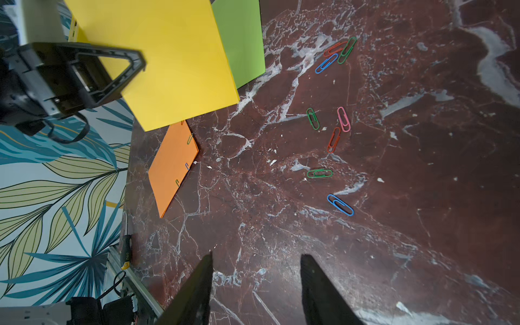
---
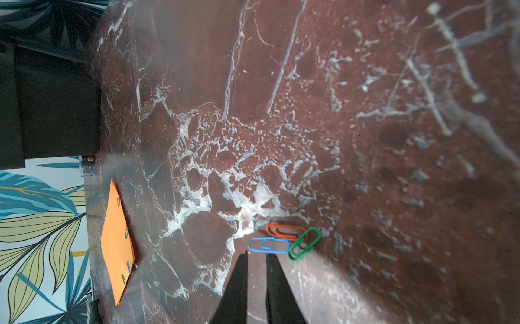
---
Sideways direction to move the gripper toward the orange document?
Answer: left
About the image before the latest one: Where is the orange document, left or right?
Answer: left
